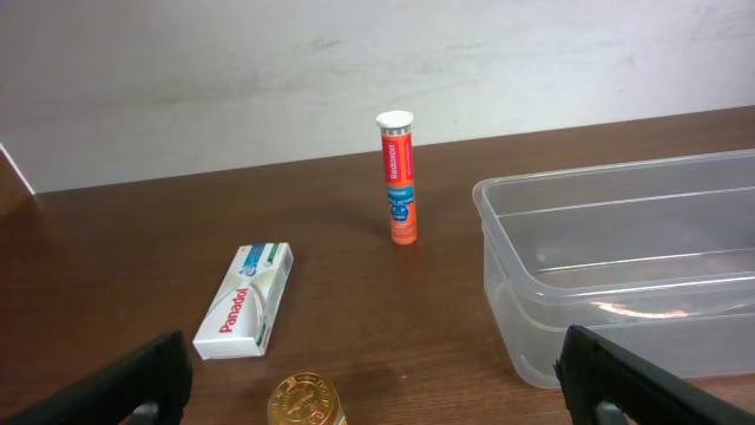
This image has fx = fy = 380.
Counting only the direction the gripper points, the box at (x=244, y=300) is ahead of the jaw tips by nineteen centimetres.
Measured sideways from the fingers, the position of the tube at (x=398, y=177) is two centimetres to the right.
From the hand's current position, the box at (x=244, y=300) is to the left.
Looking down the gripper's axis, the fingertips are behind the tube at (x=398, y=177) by twenty-seven centimetres.
